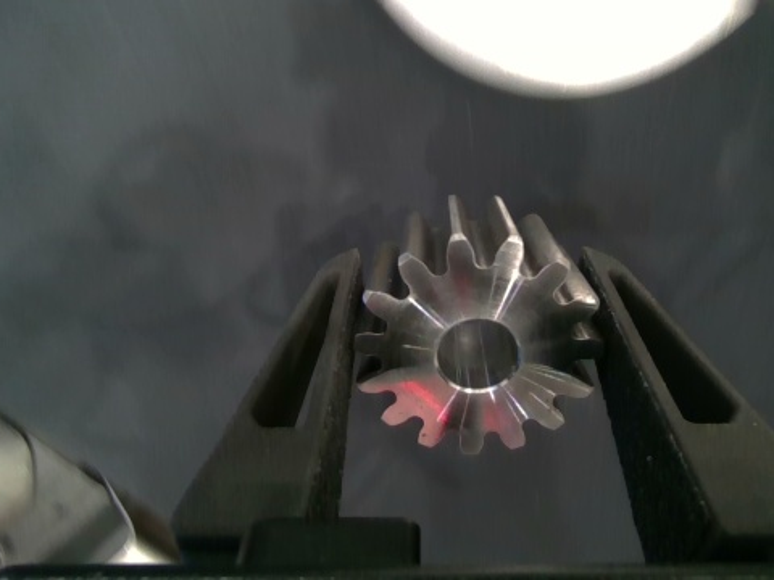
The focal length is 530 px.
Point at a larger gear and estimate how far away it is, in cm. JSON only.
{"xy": [486, 339], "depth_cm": 10.4}
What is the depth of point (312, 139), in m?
0.17
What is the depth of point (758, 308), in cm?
19.1
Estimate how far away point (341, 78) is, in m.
0.16
